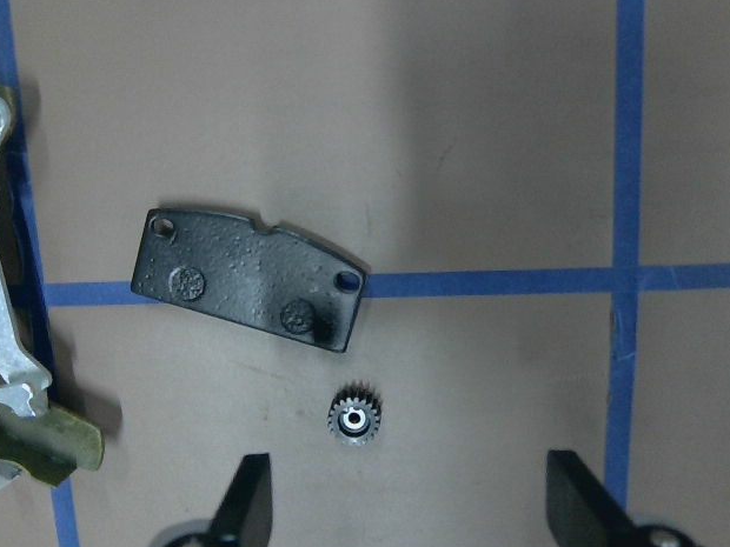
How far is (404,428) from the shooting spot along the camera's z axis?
0.231 metres

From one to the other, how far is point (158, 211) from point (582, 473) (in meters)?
0.172

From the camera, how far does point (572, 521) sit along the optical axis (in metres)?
0.130

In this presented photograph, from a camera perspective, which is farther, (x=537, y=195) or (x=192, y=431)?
(x=192, y=431)

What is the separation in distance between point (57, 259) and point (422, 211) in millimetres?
152

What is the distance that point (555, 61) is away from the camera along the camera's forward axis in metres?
0.205

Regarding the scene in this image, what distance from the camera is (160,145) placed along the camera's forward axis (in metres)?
0.218

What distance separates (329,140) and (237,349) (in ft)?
0.309

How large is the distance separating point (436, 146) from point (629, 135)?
7.3 cm

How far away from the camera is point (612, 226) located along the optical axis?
0.701ft

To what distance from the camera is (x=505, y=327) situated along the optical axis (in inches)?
8.75

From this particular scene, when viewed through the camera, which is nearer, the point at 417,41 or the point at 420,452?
the point at 417,41

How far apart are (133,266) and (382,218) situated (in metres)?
0.104

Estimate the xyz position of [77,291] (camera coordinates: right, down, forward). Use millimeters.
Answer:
(-121, 7, 228)

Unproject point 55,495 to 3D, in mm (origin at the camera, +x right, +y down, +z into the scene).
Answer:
(-138, 99, 242)

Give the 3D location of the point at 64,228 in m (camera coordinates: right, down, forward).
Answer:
(-0.124, -0.018, 0.225)

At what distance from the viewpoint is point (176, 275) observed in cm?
21.6

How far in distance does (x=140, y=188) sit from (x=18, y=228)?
56mm

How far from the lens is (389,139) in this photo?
21.3 cm

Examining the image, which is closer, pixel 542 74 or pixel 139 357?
pixel 542 74

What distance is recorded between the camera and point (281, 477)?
23.7 cm
